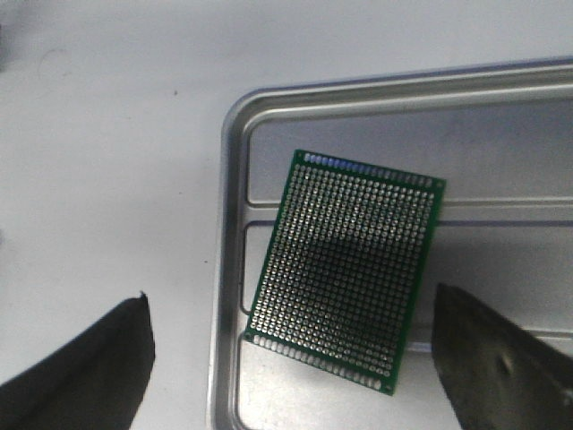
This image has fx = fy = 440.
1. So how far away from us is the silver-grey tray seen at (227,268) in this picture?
18.3cm
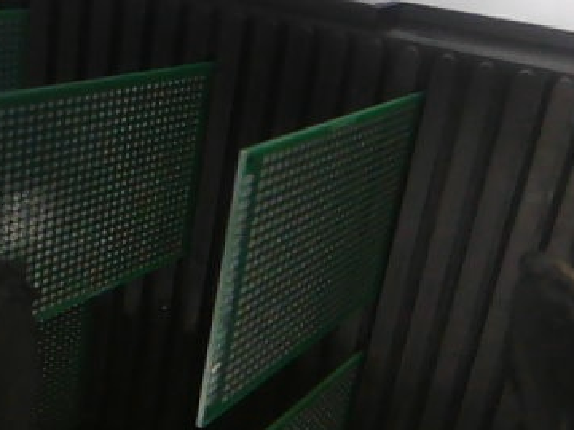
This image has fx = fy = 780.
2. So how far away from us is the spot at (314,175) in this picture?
16.5cm
